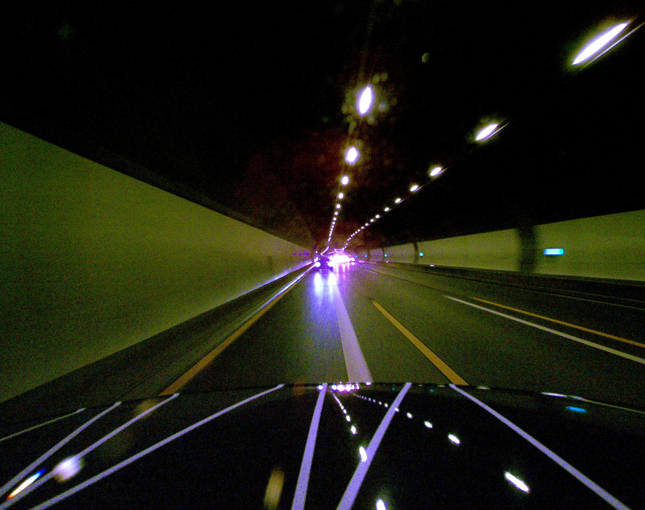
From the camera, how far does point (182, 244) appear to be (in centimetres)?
634

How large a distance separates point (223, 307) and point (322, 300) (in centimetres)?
402

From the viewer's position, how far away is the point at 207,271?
24.9ft

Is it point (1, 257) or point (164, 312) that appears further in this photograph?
point (164, 312)

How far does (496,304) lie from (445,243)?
1889 cm

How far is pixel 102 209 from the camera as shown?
4083 mm

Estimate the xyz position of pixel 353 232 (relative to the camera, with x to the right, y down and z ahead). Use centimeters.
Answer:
(742, -561, 6073)

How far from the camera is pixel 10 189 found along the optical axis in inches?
115

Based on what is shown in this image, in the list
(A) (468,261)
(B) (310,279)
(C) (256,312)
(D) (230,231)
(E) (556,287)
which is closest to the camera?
(C) (256,312)

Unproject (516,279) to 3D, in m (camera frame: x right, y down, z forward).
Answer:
(13.07, 1.62, 16.53)

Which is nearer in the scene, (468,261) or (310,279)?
(310,279)

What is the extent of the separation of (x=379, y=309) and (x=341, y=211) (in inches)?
973

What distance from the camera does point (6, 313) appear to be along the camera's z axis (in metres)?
2.86

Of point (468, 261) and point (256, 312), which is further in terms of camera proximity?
point (468, 261)

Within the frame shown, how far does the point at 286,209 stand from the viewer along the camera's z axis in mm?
16023

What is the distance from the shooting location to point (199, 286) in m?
7.03

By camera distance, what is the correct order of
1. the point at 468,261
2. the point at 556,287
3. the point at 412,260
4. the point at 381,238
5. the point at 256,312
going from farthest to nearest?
1. the point at 381,238
2. the point at 412,260
3. the point at 468,261
4. the point at 556,287
5. the point at 256,312

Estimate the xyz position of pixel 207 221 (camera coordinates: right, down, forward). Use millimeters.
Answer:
(-3446, -990, 7471)

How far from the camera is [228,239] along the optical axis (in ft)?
29.9

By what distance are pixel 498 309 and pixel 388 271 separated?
69.0 ft

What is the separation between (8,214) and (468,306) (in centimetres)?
1088

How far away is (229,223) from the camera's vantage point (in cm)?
911

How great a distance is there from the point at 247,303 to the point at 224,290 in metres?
0.91
